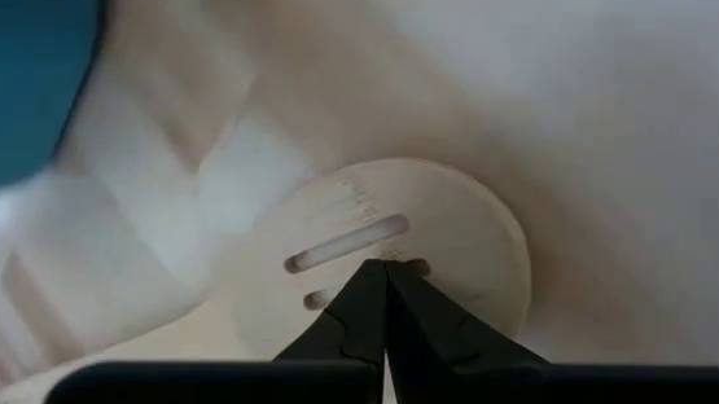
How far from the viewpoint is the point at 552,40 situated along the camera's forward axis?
0.075 meters

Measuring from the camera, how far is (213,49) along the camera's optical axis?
0.347 feet

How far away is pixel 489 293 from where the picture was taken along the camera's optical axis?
0.289 feet

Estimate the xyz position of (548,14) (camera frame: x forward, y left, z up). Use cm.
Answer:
(7.4, -3.3, 3.3)

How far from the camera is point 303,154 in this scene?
0.102 m

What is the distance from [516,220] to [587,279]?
1.7 centimetres

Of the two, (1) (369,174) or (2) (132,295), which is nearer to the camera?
(1) (369,174)

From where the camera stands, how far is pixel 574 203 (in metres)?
0.080

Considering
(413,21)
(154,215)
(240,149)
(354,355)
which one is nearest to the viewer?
(354,355)

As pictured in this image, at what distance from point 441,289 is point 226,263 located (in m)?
0.062

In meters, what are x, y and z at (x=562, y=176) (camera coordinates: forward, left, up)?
(0.080, -0.038, 0.005)

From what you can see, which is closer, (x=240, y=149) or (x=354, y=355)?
(x=354, y=355)

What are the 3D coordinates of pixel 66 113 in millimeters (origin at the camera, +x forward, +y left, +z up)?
(137, 99, 30)

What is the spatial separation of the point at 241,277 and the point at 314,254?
0.025 m

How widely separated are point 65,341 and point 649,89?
0.725ft

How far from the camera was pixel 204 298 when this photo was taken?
0.417ft

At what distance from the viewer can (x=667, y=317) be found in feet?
0.256

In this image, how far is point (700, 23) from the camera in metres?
0.066

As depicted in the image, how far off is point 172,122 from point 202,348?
0.072 m

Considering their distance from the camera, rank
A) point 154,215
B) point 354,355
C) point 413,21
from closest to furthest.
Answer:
point 354,355
point 413,21
point 154,215

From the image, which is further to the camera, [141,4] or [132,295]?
[132,295]

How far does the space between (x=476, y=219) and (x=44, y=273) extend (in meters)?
0.181

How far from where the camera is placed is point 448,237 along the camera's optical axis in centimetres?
9.0
